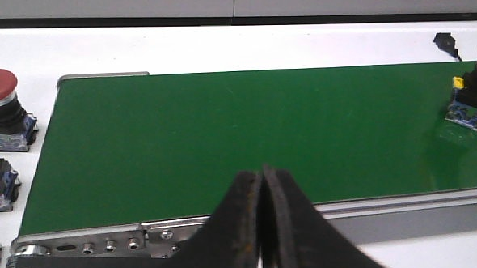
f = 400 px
(1) If your gaze crosses the photo side to side and lands on the green conveyor belt at column 149, row 147 later than the red button at column 8, row 78, which edge is it heading toward, left or right?
Solution: Right
(2) If this photo were mirrored left-to-right, would the green conveyor belt at column 149, row 147 then appear to the left of the red button at column 8, row 78?
Solution: Yes
(3) If the photo were rotated 90 degrees clockwise, which would be further right: the green conveyor belt at column 149, row 147 or the red button at column 8, row 78?
Solution: The red button
